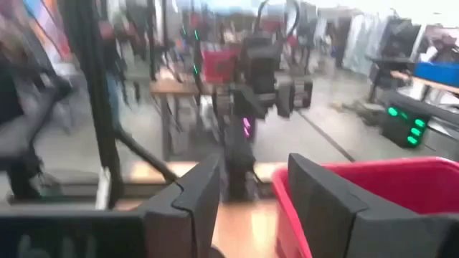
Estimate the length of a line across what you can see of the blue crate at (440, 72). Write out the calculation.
Actual size ≈ 20.4 cm
Edge pixels: (436, 81), (439, 62)
Apparent size = √((439 − 436)² + (81 − 62)²) = 19 px
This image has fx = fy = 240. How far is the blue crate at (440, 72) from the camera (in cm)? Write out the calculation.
Depth = focal length × actual size / apparent size = 240 × 20.4 / 19 = 257.7 cm
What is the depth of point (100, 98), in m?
0.561
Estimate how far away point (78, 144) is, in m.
2.443
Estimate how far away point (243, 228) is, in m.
0.623
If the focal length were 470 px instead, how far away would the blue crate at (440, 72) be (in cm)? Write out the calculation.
Depth = focal length × actual size / apparent size = 470 × 20.4 / 19 = 504.6 cm
